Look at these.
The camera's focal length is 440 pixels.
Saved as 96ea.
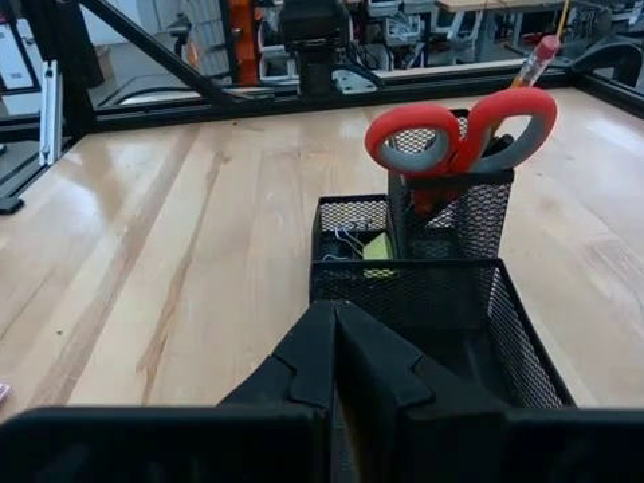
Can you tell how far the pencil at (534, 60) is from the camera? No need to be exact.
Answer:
7 in
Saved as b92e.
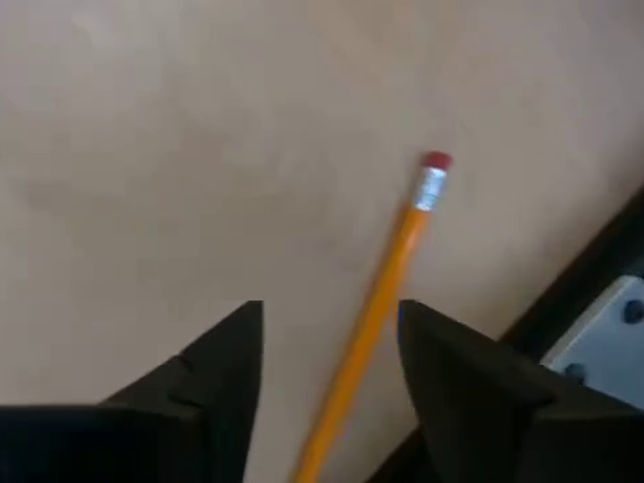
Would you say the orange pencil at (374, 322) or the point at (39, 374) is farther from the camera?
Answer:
the orange pencil at (374, 322)
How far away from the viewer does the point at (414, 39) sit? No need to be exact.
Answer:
5 in
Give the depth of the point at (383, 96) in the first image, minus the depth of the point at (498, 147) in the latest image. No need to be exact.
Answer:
19 in
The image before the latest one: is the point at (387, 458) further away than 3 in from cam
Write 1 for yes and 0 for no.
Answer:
0
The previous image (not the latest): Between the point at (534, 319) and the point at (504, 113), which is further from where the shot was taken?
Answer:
the point at (534, 319)
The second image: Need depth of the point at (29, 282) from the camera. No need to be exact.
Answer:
5 in
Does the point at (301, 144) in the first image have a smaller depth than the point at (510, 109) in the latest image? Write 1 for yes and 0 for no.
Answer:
0
